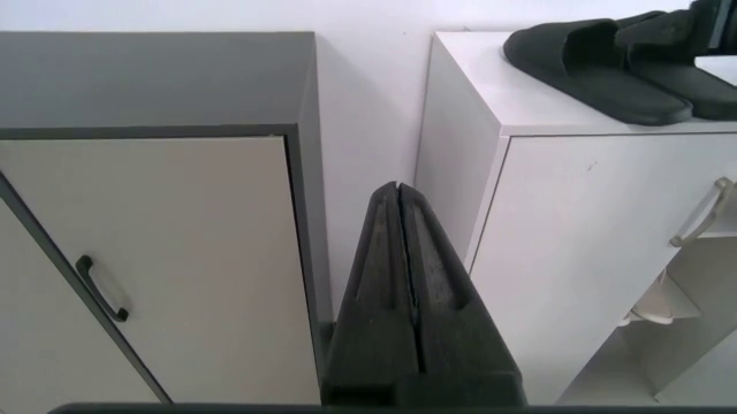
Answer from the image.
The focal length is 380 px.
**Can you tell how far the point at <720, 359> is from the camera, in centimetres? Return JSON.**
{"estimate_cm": 55.4}

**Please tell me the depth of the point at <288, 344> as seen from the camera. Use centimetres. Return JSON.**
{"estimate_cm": 46.4}

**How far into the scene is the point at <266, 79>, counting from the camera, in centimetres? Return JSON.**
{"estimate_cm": 33.3}

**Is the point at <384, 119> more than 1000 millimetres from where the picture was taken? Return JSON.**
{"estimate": false}

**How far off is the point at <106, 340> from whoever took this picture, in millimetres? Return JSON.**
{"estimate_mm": 430}

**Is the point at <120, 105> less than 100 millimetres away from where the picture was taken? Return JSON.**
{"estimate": false}

